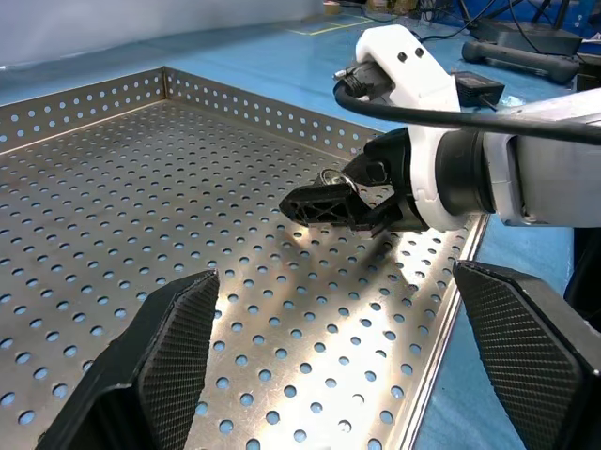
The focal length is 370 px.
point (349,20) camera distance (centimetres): 96
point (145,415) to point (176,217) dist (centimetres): 22
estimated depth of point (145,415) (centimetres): 6
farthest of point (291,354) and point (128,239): point (128,239)
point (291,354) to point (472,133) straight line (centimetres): 14
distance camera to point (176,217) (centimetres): 27
